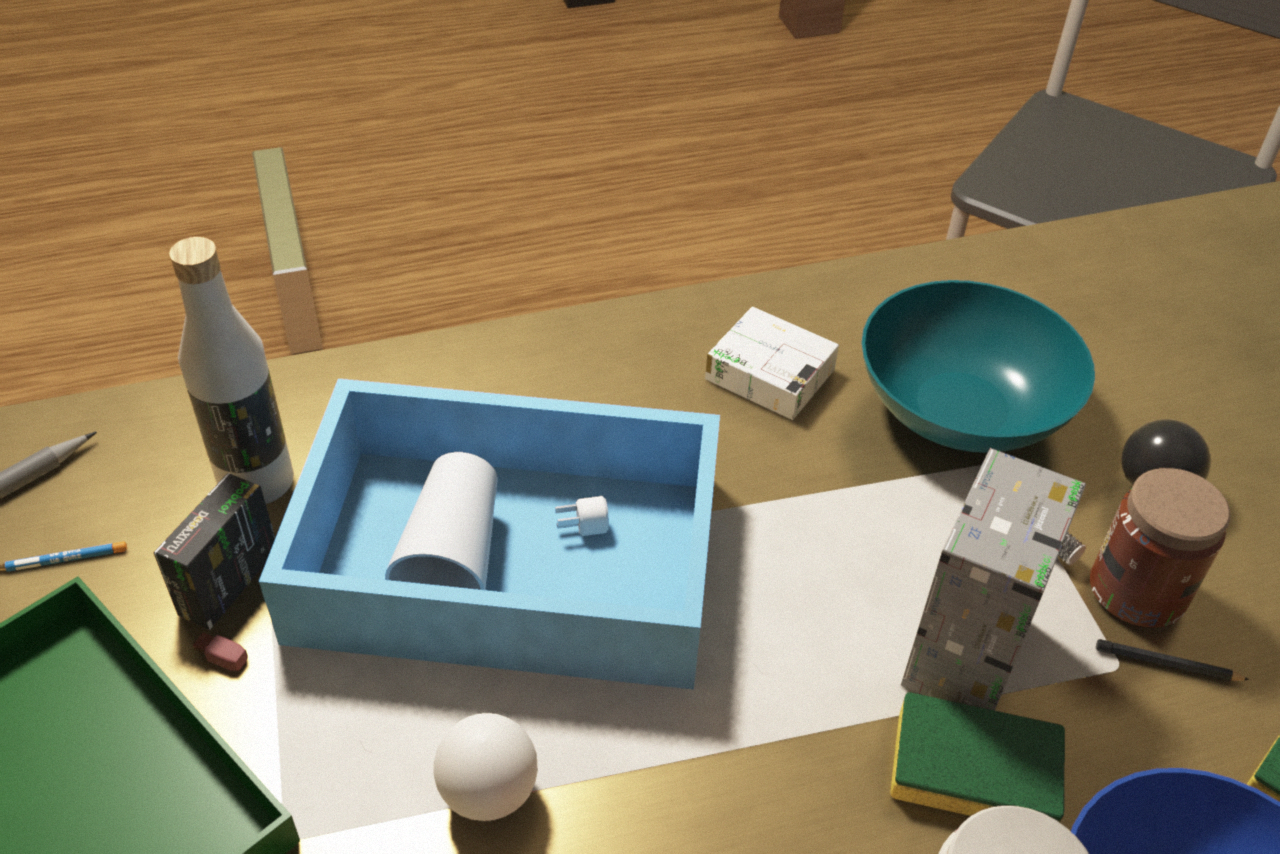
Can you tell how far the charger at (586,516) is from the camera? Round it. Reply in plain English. The picture puts the charger at (586,516) at a depth of 0.99 m.
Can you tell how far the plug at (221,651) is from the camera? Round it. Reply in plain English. The picture puts the plug at (221,651) at a depth of 0.91 m.
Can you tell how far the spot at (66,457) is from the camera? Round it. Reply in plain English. The picture puts the spot at (66,457) at a depth of 1.05 m.
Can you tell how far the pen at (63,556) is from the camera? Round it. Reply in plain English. The picture puts the pen at (63,556) at a depth of 0.98 m.
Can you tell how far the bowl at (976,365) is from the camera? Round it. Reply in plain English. The picture puts the bowl at (976,365) at a depth of 1.15 m.
